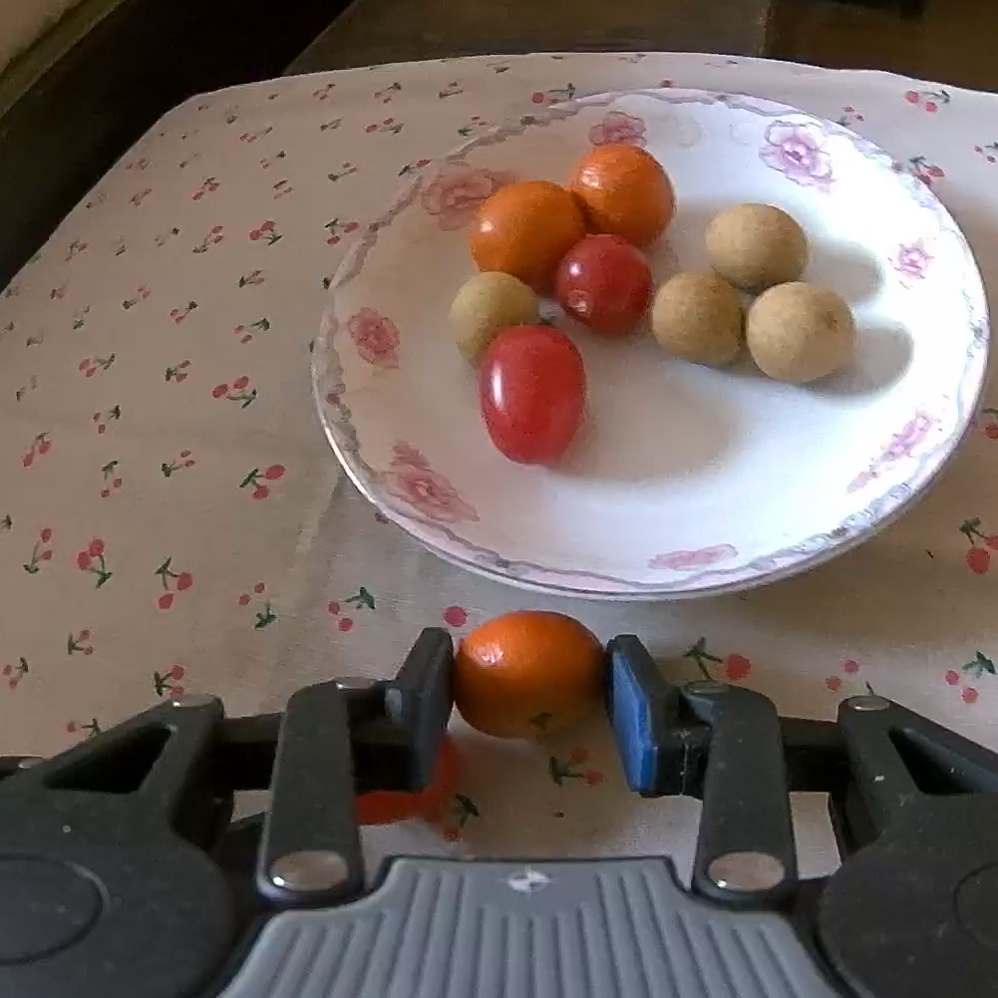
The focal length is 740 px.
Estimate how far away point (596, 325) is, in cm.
20.7
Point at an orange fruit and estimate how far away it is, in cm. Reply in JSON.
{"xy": [527, 674], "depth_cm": 13.2}
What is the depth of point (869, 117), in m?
0.253
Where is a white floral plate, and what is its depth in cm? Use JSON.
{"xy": [720, 524], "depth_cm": 17.6}
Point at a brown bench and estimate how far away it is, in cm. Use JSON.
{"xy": [550, 11], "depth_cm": 36.1}
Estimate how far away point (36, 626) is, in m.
0.212
